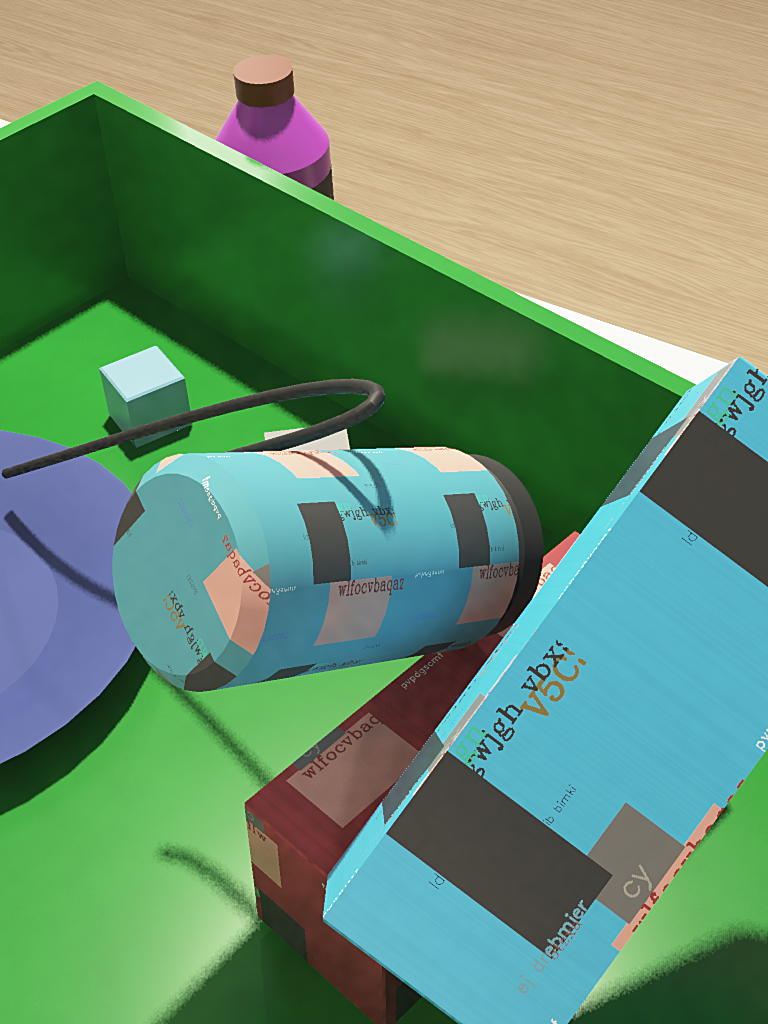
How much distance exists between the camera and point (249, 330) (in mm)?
860

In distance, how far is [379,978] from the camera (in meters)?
0.551

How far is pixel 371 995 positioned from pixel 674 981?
0.112 metres

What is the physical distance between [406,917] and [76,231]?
53.2 centimetres

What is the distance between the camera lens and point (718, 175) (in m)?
2.371

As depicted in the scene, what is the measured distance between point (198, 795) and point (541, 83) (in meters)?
2.121

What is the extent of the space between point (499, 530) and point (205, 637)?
121mm

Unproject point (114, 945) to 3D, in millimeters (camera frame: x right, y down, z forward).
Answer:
(-102, 164, 608)

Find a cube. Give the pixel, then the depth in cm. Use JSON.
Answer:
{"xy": [144, 392], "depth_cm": 79.7}

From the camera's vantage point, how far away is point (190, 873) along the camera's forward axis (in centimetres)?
63.0

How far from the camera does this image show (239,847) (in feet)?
2.092

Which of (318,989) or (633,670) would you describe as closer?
(633,670)

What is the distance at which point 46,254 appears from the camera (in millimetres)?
873

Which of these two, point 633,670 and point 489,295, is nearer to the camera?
point 633,670

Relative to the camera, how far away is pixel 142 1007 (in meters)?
0.589

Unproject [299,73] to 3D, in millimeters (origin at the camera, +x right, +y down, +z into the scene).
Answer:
(-139, -723, 2651)

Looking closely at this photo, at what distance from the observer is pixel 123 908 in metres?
0.620

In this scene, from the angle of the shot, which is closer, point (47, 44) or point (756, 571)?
point (756, 571)
